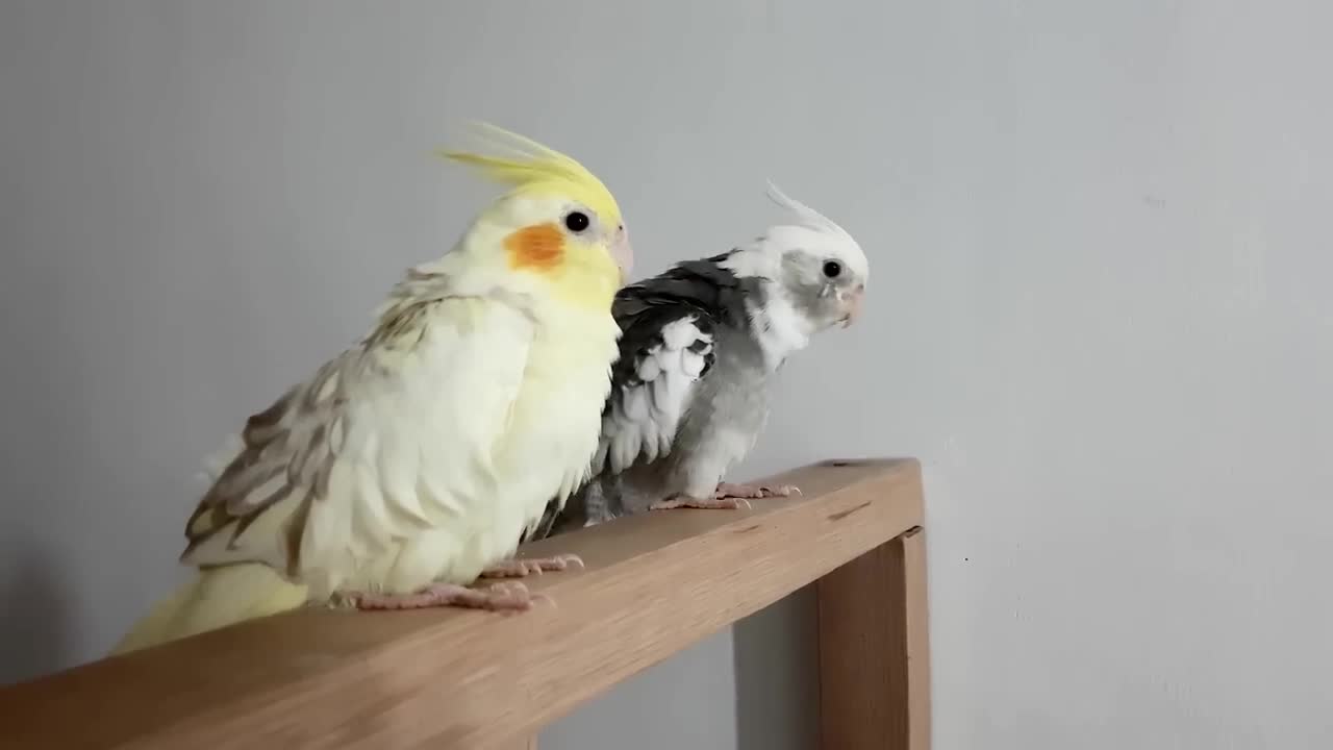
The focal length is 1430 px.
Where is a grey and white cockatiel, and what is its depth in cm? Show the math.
Pixel: (710, 367)
Endpoints: (548, 535), (825, 218)
Size in pixels = sqrt((825 - 548)^2 + (535 - 218)^2) = 421 px
True size: about 14.5 cm
Depth = focal length * true size / size in pixels = 1430 * 14.5 / 421 = 49.3 cm
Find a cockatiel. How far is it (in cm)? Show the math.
Pixel: (428, 423)
Endpoints: (136, 647), (620, 215)
Size in pixels = sqrt((620 - 136)^2 + (647 - 215)^2) = 649 px
True size: about 15.8 cm
Depth = focal length * true size / size in pixels = 1430 * 15.8 / 649 = 34.8 cm
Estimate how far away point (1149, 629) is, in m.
0.565
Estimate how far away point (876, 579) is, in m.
0.572
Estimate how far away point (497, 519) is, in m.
0.360
